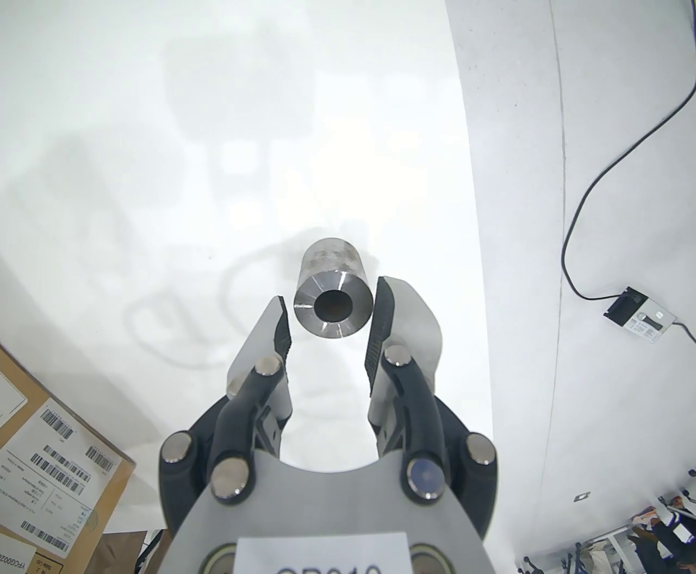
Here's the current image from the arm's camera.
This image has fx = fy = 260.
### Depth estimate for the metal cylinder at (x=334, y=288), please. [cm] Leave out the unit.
11.1

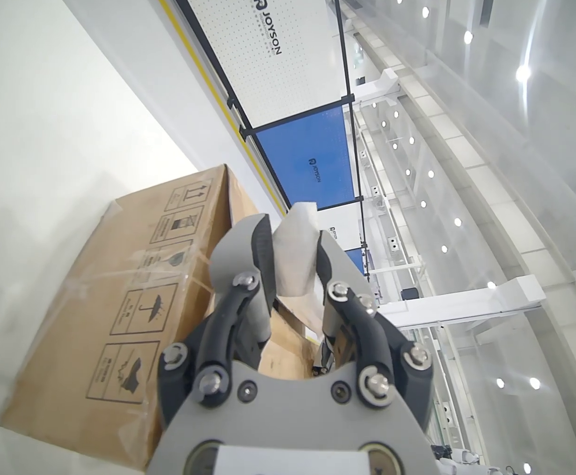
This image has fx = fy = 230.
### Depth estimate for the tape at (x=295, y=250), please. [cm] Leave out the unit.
12.1

